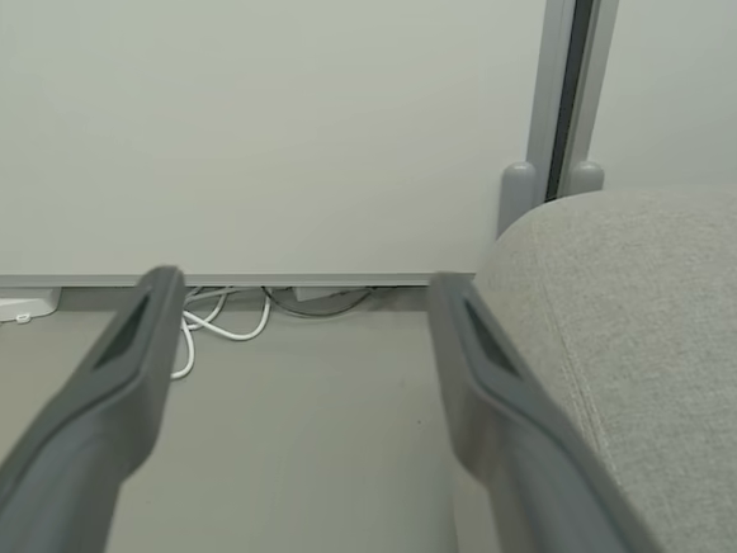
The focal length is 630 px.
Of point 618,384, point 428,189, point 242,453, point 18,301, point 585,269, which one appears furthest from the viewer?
point 18,301

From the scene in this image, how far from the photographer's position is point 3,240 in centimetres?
82.9

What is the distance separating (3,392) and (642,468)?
78.1cm

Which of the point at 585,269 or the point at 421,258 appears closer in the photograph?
the point at 585,269

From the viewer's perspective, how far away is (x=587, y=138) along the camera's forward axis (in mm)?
742

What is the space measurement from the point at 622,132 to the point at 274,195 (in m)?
0.421

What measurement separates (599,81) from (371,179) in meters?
0.279

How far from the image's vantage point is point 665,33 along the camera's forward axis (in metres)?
0.671

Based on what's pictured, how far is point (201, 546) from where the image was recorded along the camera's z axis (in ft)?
1.994

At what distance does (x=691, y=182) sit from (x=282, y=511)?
60.7 cm

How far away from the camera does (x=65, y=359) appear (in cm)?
83.2

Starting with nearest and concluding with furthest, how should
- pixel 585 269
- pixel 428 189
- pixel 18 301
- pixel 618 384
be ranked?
pixel 618 384, pixel 585 269, pixel 428 189, pixel 18 301

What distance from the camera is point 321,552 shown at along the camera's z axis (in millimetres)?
605

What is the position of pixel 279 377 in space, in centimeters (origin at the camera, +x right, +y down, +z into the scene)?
(-11.7, 13.0, 80.1)

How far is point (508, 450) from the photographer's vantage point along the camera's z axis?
7.4 centimetres

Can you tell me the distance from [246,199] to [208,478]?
343 millimetres

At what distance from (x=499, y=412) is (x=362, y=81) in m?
0.671

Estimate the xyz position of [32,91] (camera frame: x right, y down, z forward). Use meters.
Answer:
(-0.406, -0.223, 0.705)

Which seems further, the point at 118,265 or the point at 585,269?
the point at 118,265

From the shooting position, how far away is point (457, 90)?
71.0 cm

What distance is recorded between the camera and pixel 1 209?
2.623 ft

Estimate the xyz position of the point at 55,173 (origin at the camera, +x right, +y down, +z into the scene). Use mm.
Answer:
(-407, -134, 768)

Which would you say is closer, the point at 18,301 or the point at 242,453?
the point at 242,453
